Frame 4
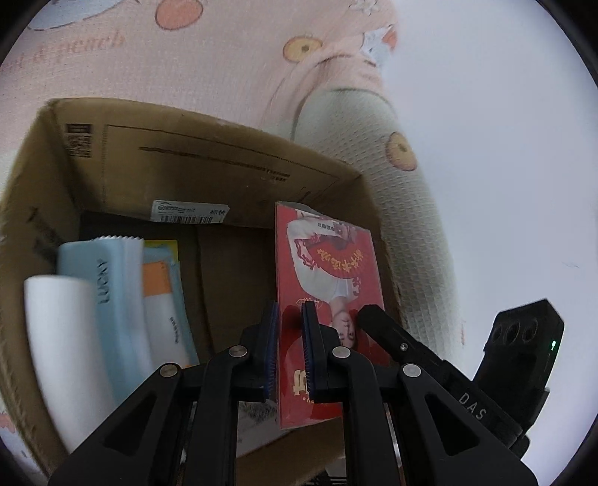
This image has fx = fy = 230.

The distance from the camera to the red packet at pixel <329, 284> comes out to one hundred fifty millimetres.
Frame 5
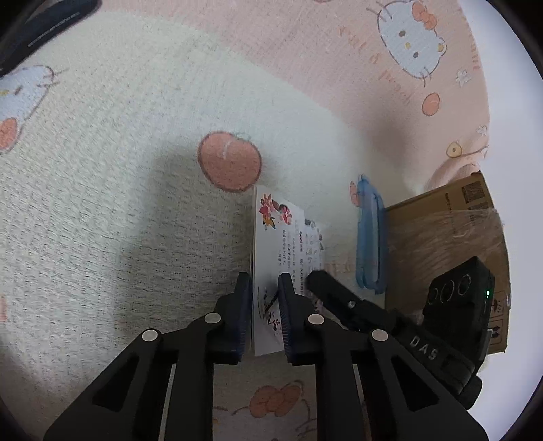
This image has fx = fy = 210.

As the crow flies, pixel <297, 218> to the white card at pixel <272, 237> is thirty-five millimetres.
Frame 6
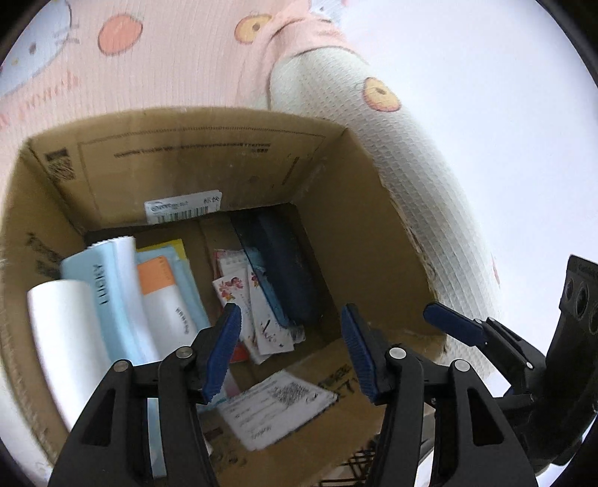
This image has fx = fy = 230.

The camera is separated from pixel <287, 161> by two hundred eighteen millimetres.
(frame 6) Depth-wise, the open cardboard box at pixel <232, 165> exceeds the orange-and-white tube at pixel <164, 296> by forty-four millimetres.
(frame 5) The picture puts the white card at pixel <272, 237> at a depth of one hundred thirty-nine millimetres.
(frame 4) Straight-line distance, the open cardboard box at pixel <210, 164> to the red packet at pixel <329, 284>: one hundred twenty-four millimetres.
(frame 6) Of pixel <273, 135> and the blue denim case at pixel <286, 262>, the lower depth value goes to pixel <273, 135>.
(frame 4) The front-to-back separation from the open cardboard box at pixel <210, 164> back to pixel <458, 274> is one hundred forty-eight millimetres.
